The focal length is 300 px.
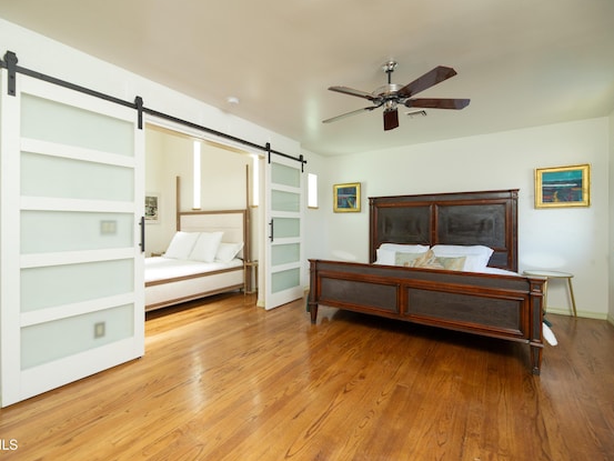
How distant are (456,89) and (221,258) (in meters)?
4.06

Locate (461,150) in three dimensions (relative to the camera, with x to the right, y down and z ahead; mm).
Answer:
(2358, -1229, 4662)

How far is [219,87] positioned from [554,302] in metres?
4.97

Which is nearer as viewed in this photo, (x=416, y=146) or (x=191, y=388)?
(x=191, y=388)

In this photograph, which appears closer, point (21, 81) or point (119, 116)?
point (21, 81)

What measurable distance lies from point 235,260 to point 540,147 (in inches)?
189

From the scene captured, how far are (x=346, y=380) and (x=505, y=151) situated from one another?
4.00 metres

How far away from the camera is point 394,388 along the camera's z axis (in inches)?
85.7

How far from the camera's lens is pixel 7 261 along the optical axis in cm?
181

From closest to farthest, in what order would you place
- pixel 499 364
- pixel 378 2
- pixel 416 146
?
pixel 378 2
pixel 499 364
pixel 416 146

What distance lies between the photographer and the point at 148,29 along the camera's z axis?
1.98 m

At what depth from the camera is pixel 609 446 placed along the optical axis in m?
1.65

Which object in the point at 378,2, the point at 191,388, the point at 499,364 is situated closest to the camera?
the point at 378,2

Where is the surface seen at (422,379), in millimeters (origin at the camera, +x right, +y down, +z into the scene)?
(876, 1139, 2310)

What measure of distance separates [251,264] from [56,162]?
3226 mm

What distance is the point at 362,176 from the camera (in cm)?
549

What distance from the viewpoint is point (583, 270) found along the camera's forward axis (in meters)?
3.95

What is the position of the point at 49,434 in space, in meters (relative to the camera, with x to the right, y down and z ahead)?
(-1.45, 1.15, 1.59)

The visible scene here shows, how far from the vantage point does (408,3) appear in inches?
71.3

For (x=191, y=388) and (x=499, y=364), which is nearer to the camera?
(x=191, y=388)

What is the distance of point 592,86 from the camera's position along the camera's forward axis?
9.75 ft

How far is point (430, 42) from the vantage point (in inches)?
86.5

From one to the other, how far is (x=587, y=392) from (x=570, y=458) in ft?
2.91
